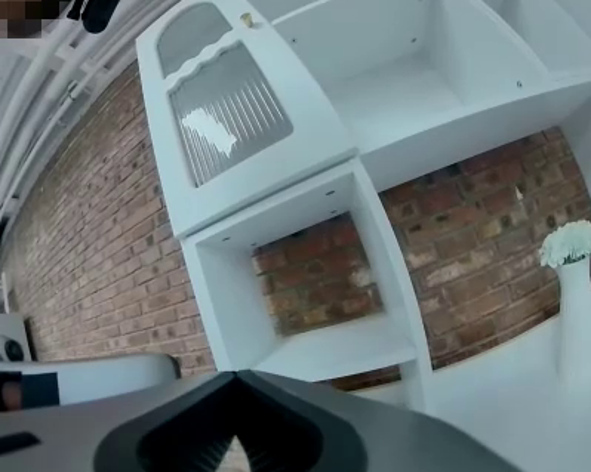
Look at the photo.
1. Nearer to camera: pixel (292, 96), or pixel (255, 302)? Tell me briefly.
The nearer one is pixel (292, 96).
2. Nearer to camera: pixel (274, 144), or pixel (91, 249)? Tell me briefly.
The nearer one is pixel (274, 144).
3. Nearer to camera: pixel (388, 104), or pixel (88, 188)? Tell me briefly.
The nearer one is pixel (388, 104).
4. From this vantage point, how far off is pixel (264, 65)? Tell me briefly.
Pixel (264, 65) sits about 321mm away.
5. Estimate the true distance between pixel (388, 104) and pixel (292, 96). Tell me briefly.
Close to 349mm.
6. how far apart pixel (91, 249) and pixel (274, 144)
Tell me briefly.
I'd say 1094mm.
